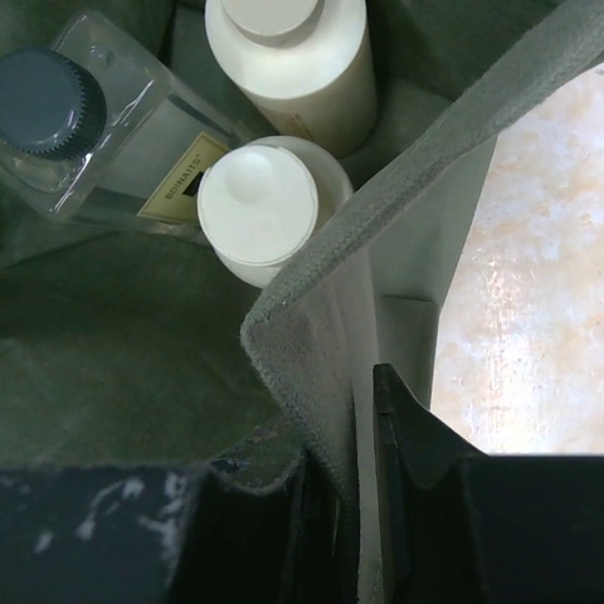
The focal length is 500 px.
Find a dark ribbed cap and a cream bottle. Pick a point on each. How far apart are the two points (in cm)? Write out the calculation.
Dark ribbed cap: pixel (45, 103), depth ≈ 16.3 cm
Cream bottle: pixel (297, 55), depth ≈ 20.0 cm
Offset in the image plane ≈ 8.6 cm
Depth offset = 20.0 - 16.3 = 3.7 cm
Total distance = √(offset in the image plane² + depth offset²) = √(8.6² + 3.7²) = 9.4 cm
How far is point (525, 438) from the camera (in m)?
0.34
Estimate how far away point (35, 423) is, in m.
0.21
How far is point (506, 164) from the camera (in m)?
0.33
